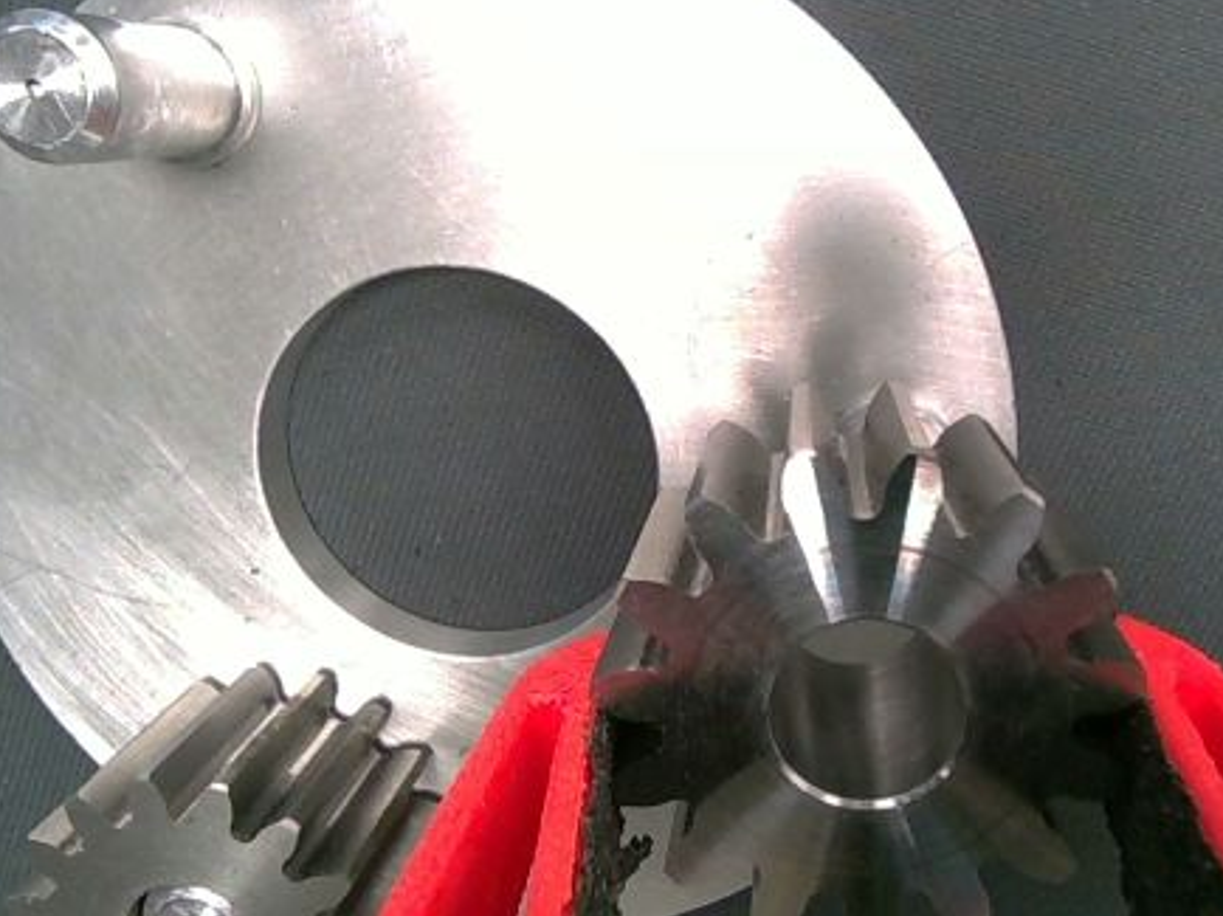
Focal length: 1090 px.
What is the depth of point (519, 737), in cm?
8.1
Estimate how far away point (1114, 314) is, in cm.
13.3
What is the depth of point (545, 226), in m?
0.129
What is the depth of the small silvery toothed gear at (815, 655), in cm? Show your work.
Actual span ≈ 3.9 cm
Edges: (625, 585), (1109, 763)
Apparent span = √((1109 - 625)² + (763 - 585)²) = 516 px
Depth = focal length × actual span / apparent span = 1090 × 3.9 / 516 = 8.2 cm
